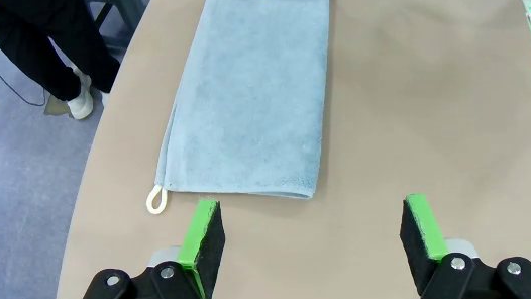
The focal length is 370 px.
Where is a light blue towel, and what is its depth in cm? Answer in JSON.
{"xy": [244, 131], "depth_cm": 40.5}
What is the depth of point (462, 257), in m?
0.097
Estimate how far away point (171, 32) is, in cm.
46.6
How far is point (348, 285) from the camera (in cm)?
33.7
